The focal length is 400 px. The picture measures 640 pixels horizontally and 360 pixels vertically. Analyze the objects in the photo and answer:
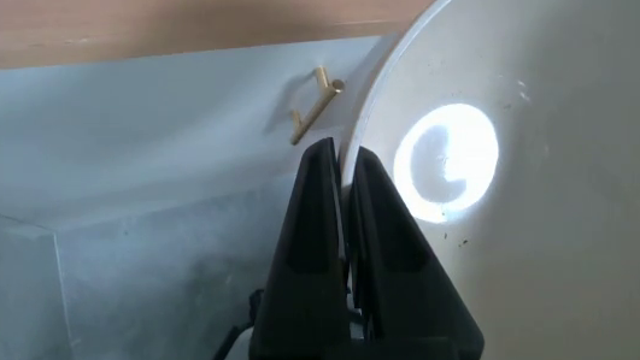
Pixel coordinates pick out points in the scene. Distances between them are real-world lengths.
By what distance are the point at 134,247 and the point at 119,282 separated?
0.249ft

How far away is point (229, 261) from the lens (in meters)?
0.900

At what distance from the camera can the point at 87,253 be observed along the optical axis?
79.8 centimetres

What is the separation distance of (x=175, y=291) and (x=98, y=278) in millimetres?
157

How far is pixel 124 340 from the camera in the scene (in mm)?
806

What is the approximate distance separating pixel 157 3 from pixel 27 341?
2.227ft

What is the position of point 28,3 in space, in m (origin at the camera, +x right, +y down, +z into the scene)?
(-0.129, -0.078, 0.167)

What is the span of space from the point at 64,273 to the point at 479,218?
33.82 inches

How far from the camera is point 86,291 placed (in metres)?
0.790

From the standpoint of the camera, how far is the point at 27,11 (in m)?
0.167

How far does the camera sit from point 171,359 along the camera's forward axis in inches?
32.82

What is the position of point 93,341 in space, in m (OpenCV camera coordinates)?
(-0.459, 0.327, 0.785)

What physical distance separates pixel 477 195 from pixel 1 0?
225mm

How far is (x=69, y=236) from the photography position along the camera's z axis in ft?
2.599

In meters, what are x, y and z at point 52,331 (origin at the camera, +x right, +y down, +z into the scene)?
(-0.492, 0.279, 0.710)

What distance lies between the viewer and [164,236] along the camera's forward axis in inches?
33.69

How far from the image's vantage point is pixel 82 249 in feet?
2.610

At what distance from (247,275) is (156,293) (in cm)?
19.9
